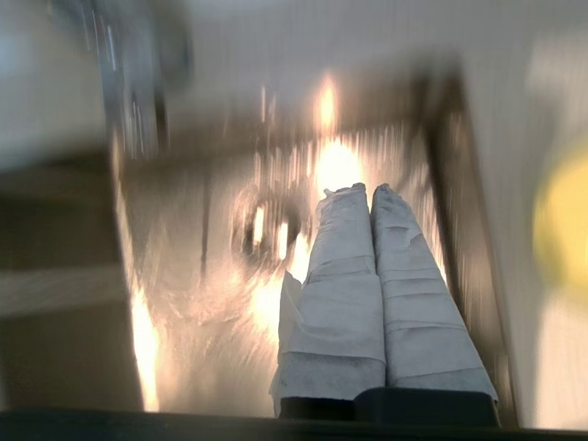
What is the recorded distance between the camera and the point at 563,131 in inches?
11.52

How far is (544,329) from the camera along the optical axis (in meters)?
0.300

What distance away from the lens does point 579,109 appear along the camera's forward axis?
0.289 meters

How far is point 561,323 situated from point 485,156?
148mm

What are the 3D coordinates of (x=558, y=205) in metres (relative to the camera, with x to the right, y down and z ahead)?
(0.212, -0.012, 0.297)

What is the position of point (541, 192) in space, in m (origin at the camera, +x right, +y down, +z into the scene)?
(0.199, -0.023, 0.299)

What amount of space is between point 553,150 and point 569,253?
84 mm

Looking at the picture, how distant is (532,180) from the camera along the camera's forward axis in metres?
0.301

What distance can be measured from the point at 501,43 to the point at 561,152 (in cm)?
10.2

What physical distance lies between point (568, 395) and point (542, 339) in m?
0.047

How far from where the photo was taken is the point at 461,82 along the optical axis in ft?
1.047

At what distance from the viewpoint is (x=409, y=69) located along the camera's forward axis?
332mm

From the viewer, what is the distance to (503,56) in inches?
12.07

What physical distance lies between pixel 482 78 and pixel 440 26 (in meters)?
0.057

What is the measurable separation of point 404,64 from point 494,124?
9.2cm

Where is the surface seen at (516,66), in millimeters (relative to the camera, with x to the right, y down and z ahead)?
(181, -125, 304)

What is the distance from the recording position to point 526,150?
302 mm

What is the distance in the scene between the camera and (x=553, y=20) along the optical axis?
29.7 centimetres
